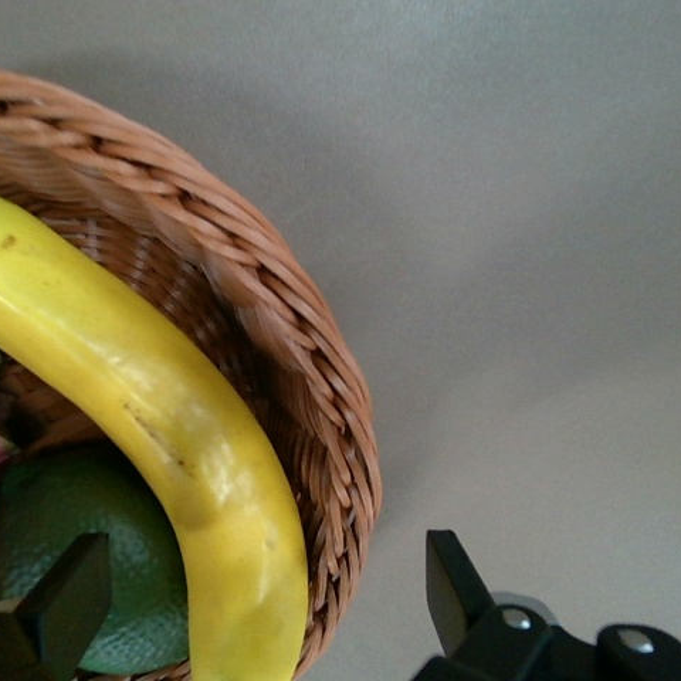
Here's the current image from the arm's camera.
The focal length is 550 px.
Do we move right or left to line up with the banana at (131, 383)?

That's left.

